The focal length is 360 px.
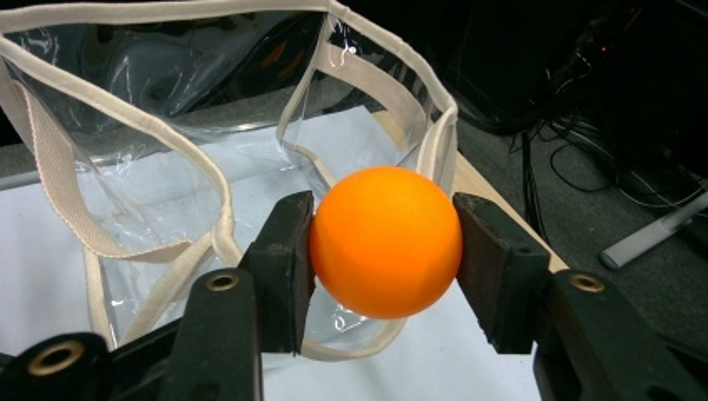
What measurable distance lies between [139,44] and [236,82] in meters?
0.080

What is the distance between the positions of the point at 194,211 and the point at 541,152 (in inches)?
60.05

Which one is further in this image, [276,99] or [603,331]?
[276,99]

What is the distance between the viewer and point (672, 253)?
4.209 ft

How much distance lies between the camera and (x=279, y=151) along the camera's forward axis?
16.89 inches

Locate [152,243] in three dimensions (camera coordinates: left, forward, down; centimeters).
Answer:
(19.1, 34.3, 4.1)

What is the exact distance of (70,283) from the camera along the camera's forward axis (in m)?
0.308

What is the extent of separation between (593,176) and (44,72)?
1.735 m

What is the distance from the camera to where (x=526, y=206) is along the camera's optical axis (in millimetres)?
1334

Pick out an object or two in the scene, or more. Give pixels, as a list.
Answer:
- orange ball (386, 241)

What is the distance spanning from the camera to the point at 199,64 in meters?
0.282

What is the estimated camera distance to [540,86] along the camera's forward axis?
58.20 inches

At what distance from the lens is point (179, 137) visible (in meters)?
0.183

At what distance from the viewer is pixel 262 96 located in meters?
0.343

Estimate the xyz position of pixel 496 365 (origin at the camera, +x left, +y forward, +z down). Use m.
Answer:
(-0.127, 0.319, 0.146)

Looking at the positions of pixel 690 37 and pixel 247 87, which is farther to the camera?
pixel 690 37

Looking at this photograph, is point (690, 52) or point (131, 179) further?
point (690, 52)

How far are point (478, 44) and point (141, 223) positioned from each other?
4.998 feet
